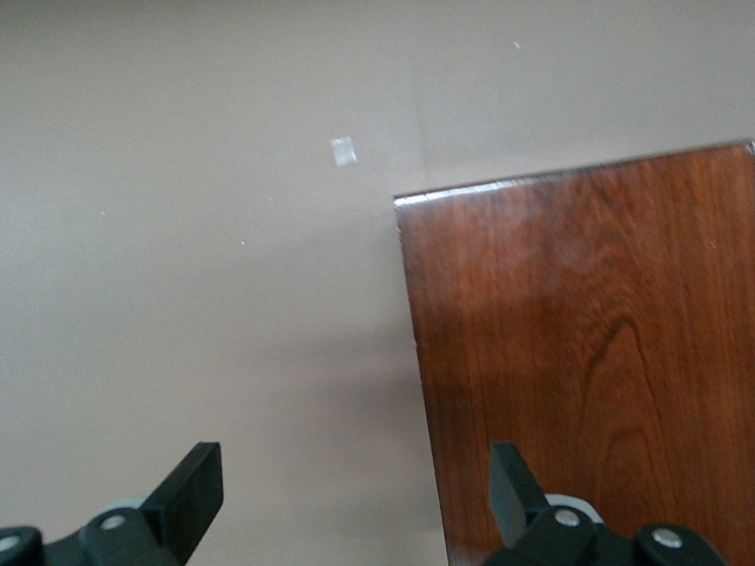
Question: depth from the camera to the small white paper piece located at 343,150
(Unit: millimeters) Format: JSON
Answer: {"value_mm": 542}

